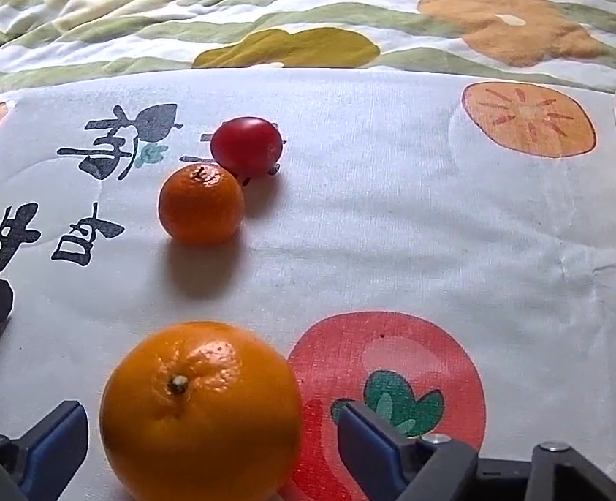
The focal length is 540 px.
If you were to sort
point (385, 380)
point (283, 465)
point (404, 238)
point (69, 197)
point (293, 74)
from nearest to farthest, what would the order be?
1. point (283, 465)
2. point (385, 380)
3. point (404, 238)
4. point (69, 197)
5. point (293, 74)

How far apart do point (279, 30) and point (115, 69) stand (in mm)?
241

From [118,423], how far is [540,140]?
0.833 feet

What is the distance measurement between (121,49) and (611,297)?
76.8 centimetres

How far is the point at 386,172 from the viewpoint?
0.856 ft

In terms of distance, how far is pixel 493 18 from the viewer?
75.4 centimetres

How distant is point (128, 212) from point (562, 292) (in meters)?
0.199

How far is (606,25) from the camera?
0.766m

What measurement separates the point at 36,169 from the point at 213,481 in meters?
0.234

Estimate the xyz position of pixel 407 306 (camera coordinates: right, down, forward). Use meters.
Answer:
(0.039, 0.021, 0.208)

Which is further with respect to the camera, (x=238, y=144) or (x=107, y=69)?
(x=107, y=69)

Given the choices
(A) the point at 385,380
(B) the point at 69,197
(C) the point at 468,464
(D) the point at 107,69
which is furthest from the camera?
(D) the point at 107,69

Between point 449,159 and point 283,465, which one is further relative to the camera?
point 449,159

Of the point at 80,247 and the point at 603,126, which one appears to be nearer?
the point at 80,247

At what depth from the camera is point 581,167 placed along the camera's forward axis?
26.0 cm

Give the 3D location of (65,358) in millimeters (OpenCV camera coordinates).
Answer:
(-94, 42, 196)

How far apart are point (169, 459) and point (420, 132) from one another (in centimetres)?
22.1

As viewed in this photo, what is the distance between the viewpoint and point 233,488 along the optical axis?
115mm

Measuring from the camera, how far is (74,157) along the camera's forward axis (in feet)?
0.929

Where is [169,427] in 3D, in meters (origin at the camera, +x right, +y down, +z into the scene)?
(-0.030, 0.039, 0.113)

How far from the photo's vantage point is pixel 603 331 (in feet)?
0.641

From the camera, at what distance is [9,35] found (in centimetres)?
85.0

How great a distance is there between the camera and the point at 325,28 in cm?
72.8
